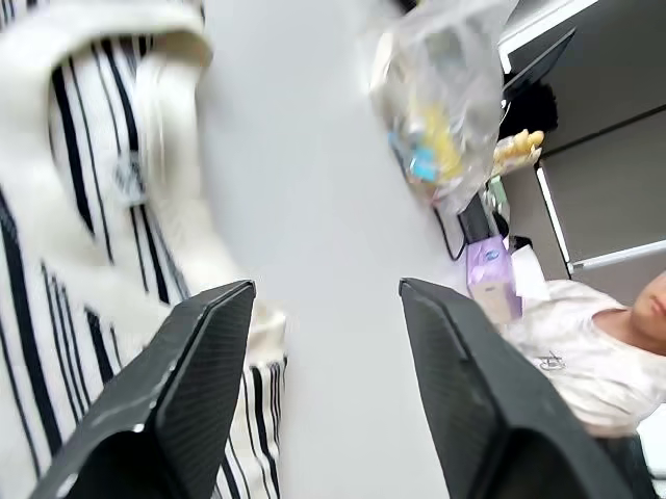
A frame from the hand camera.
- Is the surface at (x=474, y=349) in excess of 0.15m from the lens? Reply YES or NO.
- NO
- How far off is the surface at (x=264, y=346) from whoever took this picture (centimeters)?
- About 14.6cm.
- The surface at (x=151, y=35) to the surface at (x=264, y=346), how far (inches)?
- Approximately 5.8in.
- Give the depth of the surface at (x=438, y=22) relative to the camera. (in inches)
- 13.3in or so.
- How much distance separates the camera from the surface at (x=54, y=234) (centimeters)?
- The camera is 9.9cm from the surface at (x=54, y=234).
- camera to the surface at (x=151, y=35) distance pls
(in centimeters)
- Looks like 13.9cm.
